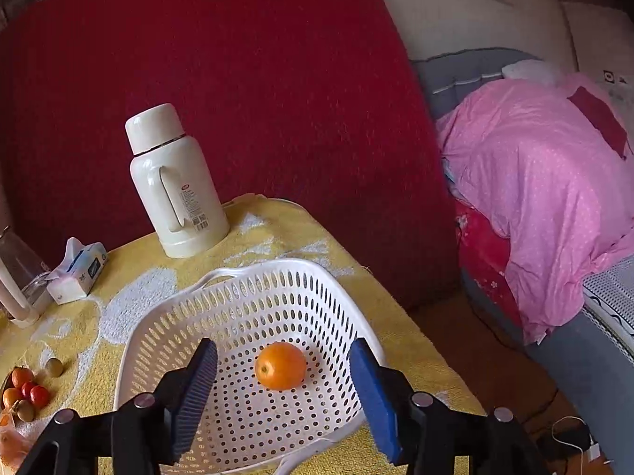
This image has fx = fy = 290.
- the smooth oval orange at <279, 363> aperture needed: 38 mm
